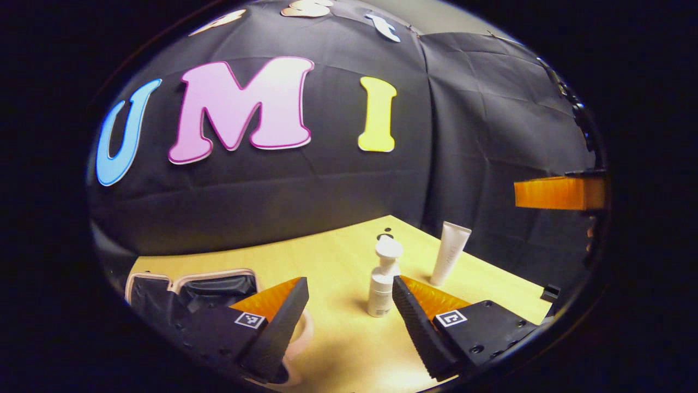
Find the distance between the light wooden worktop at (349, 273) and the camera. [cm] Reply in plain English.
I'd say 40 centimeters.
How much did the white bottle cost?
I can't tell the bottle's price from the photo.
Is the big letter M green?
No, the big letter M is pinkish purple.
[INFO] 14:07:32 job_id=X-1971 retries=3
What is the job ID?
X-1971
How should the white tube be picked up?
Grip it gently around its sides so that the contents aren't squeezed out.
